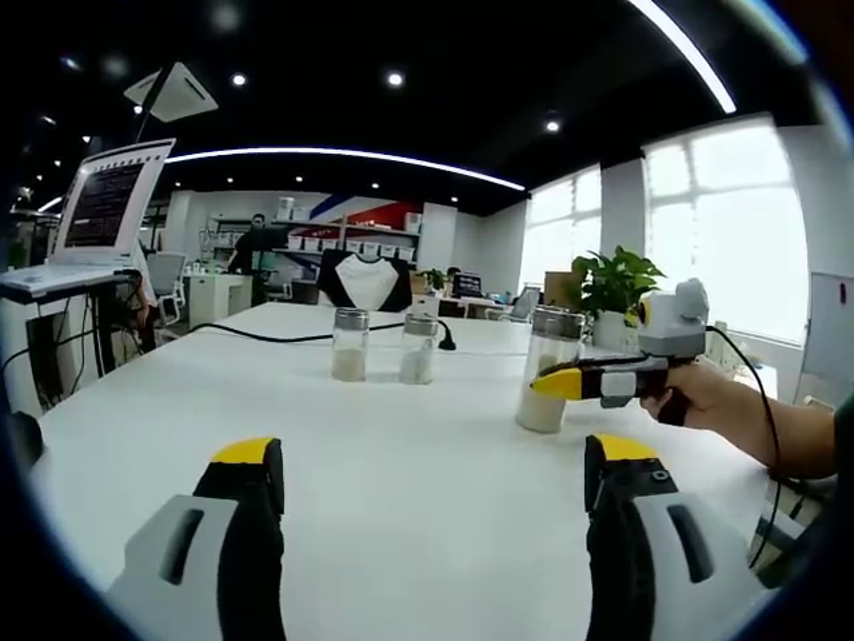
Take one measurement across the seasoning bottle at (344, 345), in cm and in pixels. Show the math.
Real span ≈ 4.3 cm
Edges: (332, 345), (366, 345)
Span in the image = 366 - 332 = 34 px
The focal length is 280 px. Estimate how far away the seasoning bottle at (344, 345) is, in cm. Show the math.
Depth = focal length · real span / span in the image = 280 · 4.3 / 34 = 35.4 cm
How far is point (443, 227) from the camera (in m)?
5.268
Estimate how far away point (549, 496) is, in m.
0.156
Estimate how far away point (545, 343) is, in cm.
24.9
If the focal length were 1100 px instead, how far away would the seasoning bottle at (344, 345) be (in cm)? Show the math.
Depth = focal length · real span / span in the image = 1100 · 4.3 / 34 = 139.1 cm
